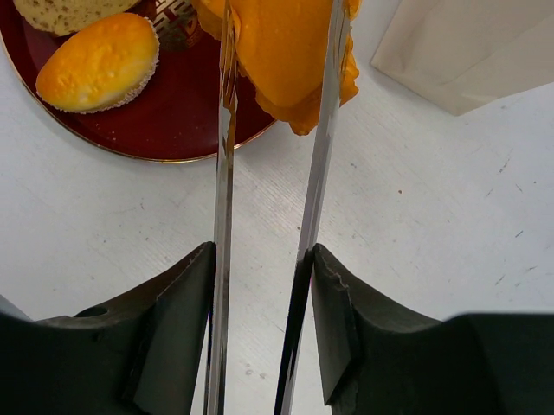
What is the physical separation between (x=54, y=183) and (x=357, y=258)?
324 mm

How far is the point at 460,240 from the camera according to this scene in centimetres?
39.2

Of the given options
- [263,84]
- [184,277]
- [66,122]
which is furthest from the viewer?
[66,122]

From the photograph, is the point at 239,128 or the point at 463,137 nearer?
the point at 239,128

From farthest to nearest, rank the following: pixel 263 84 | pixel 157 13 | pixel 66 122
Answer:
pixel 157 13 > pixel 66 122 > pixel 263 84

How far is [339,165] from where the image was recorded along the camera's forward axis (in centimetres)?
37.2

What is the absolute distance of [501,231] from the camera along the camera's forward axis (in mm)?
399

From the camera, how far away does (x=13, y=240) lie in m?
0.331

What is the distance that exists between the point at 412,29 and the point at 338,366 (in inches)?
12.21

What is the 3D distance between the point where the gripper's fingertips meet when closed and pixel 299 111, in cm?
9.0

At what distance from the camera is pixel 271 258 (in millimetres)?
364

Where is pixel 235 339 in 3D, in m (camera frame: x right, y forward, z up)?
(-0.045, 0.361, -0.135)

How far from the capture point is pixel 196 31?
1.120ft

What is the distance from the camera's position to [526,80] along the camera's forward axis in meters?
0.287

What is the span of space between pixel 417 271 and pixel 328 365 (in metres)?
0.322

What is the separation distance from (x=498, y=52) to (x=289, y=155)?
202mm

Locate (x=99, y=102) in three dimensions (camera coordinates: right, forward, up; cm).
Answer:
(-15.4, 29.2, 9.6)

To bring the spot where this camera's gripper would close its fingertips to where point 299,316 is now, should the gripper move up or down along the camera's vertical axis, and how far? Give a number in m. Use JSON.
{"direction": "down", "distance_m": 0.029}

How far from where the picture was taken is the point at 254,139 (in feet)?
1.178

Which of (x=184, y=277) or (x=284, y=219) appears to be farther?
(x=284, y=219)

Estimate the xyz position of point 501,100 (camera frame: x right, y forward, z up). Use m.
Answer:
(0.266, 0.397, 0.133)

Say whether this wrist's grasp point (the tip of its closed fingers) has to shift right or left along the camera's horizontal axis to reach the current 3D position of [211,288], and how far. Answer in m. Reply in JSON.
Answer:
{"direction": "left", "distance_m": 0.020}

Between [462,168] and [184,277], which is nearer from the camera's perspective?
[184,277]

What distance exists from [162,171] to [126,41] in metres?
0.122

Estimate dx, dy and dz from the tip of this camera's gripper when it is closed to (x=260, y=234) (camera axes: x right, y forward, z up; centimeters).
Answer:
(-1.1, 21.3, -0.7)

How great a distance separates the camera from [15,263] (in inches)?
13.04

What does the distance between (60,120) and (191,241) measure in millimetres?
167
